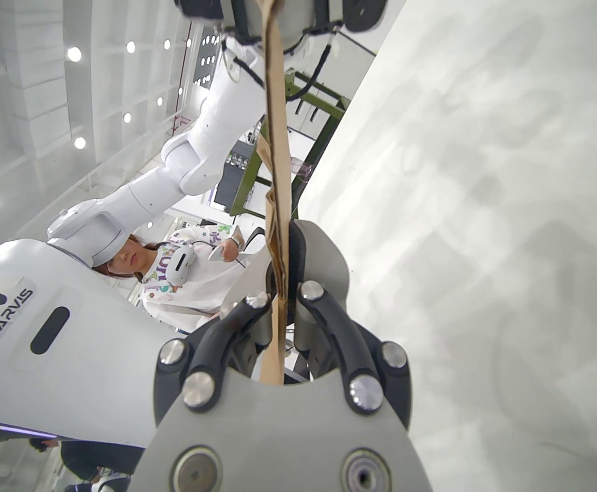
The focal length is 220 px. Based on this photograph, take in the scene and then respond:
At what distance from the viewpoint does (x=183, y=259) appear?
0.849 m

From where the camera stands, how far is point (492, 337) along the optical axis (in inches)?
6.06

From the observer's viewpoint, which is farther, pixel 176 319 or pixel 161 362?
pixel 176 319

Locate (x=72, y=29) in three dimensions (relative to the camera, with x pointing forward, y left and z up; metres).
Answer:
(2.871, 3.335, 3.031)

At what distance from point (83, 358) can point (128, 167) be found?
6.474 meters

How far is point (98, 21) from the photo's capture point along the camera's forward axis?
3163mm

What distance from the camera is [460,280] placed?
19.0 cm

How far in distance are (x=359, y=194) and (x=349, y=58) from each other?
3.841 ft

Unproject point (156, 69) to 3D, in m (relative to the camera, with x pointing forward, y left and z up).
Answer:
(4.929, 3.189, 3.760)

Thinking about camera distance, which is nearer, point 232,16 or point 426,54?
point 232,16

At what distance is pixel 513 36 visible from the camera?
0.190 m

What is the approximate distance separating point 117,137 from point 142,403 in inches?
241.03

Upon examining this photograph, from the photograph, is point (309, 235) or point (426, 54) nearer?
point (309, 235)

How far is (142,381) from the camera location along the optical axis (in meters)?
0.349

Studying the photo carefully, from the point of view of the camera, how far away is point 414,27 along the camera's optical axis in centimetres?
35.4

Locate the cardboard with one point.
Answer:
[276,140]

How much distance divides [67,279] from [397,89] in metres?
0.620

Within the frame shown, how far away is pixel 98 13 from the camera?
309.2cm
